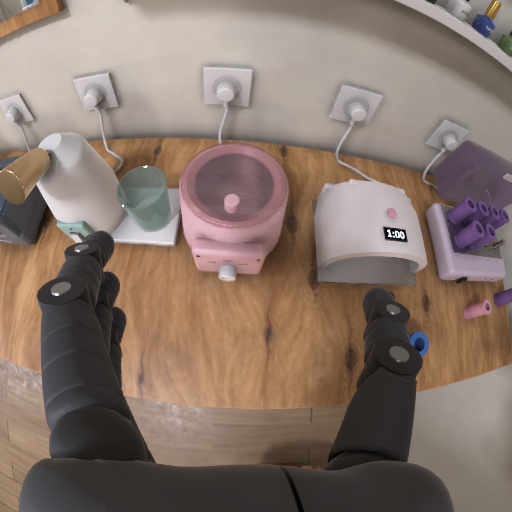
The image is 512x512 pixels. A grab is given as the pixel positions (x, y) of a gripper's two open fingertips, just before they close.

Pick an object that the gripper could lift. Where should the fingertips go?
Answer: [[474, 299], [478, 322]]

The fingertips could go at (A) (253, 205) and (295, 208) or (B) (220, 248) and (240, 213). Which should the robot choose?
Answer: A

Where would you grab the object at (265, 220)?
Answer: [[256, 206], [293, 209]]

